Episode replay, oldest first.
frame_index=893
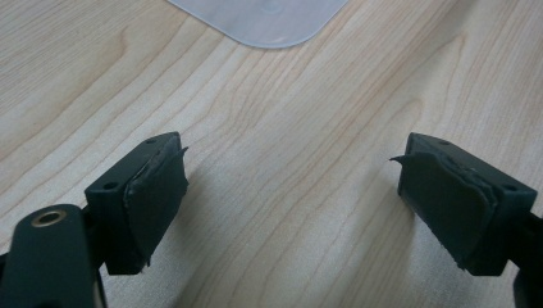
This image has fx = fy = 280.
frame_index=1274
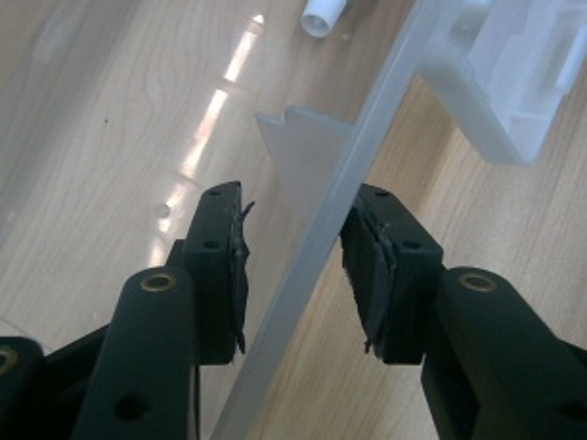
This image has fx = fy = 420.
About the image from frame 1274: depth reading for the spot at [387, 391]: 152 mm
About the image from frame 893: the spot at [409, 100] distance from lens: 118 mm
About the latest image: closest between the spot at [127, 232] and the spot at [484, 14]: the spot at [484, 14]
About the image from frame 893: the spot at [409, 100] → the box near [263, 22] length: 78 mm
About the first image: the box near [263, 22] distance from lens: 136 mm
